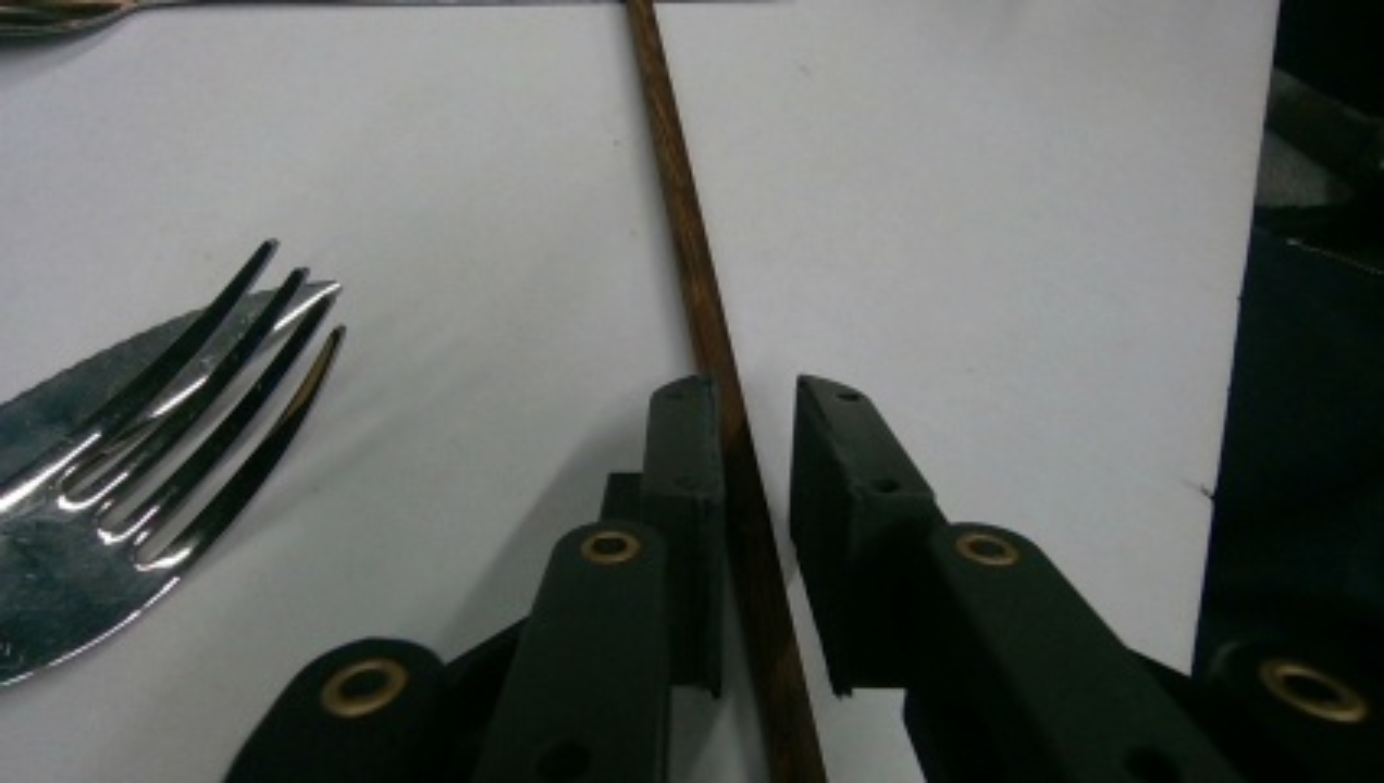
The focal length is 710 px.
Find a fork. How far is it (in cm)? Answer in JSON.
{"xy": [89, 562], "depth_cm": 9.1}
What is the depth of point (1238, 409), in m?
0.223
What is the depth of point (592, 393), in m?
0.117
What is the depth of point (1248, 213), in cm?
16.7
